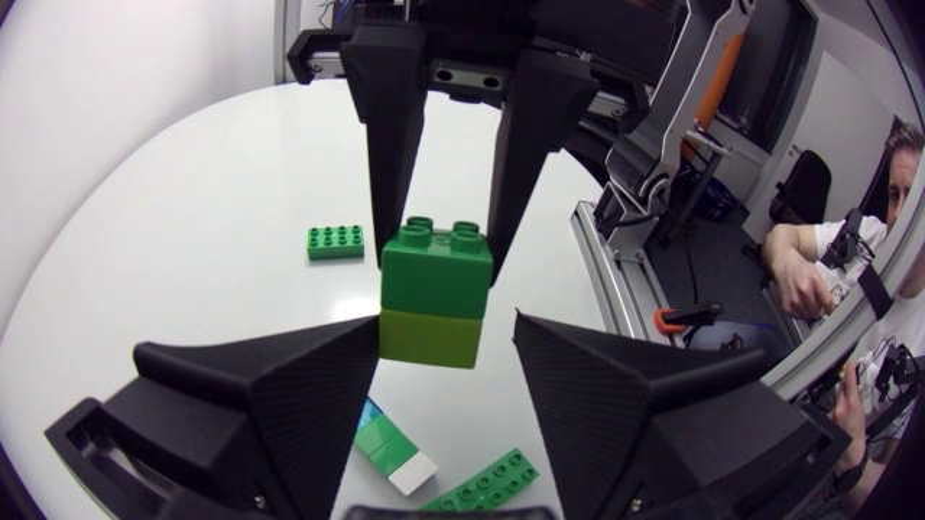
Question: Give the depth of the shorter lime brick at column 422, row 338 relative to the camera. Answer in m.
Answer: 0.096 metres

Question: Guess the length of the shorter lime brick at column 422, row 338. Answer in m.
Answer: 0.031 metres

